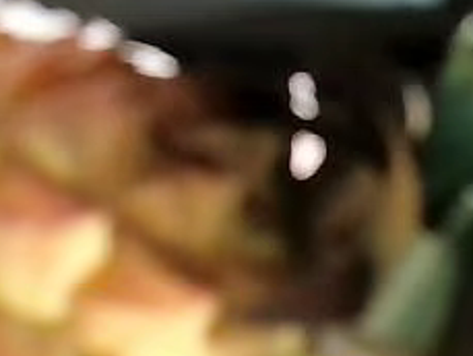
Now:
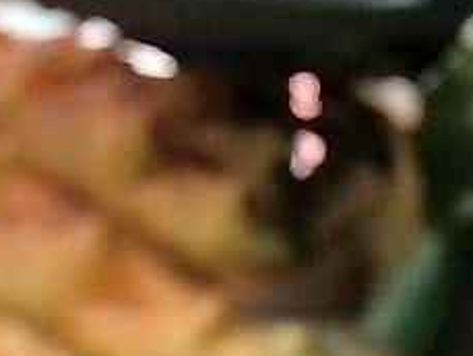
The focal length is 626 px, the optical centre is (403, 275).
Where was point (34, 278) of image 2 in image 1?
moved
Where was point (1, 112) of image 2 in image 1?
moved
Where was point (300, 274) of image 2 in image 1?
moved
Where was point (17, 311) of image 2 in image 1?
moved
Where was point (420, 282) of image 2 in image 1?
moved
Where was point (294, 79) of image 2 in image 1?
moved
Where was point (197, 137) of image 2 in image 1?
moved
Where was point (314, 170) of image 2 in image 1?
moved
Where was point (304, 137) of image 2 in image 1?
moved
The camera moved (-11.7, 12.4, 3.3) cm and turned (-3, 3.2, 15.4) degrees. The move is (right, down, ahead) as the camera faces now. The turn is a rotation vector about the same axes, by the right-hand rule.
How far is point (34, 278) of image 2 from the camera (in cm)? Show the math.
In image 1: it moved, so can't triangulate
Depth by eye: about 7.2 cm
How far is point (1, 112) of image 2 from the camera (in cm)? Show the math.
In image 1: it moved, so can't triangulate
Depth by eye: about 7.7 cm
